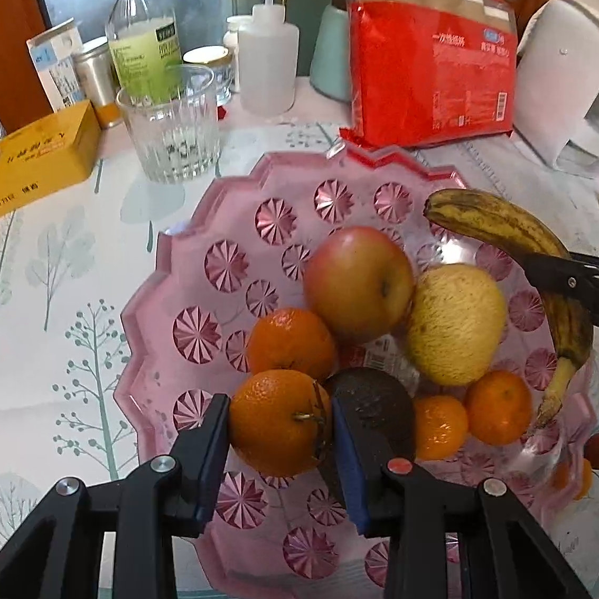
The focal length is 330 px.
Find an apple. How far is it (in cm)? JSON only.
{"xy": [357, 281], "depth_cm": 15.6}
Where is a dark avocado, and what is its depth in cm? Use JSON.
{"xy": [376, 403], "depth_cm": 13.9}
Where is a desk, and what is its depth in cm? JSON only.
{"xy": [30, 302], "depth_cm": 21.3}
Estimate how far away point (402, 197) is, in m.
0.203
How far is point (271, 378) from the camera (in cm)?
11.1
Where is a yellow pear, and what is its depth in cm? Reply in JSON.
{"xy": [455, 324], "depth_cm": 14.8}
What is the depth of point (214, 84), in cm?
20.5
